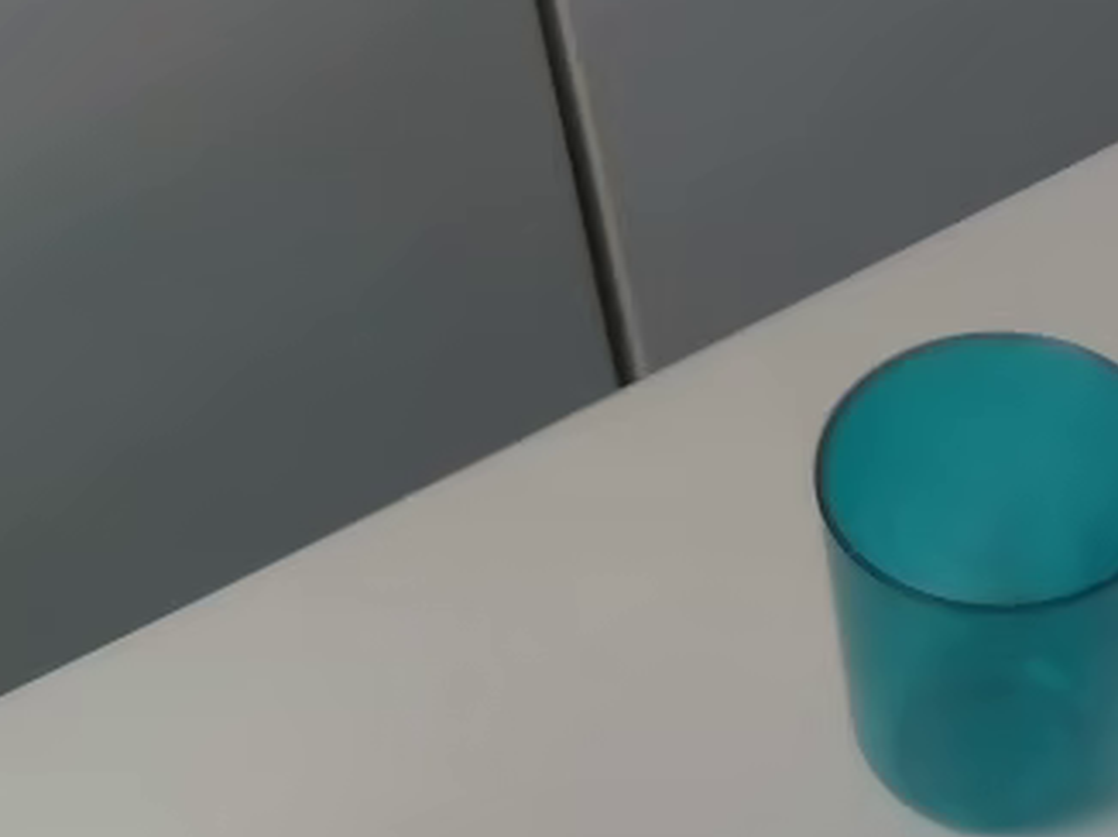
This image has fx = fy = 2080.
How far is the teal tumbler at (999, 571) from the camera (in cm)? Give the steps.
Physical size: about 10.4 cm
Edges: (999, 334), (999, 828)
Apparent size = 828 - 334 = 494 px
Distance = focal length * physical size / apparent size = 2080 * 10.4 / 494 = 43.8 cm
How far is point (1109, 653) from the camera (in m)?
0.400
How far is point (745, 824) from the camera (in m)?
0.459
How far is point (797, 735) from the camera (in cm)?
47.3
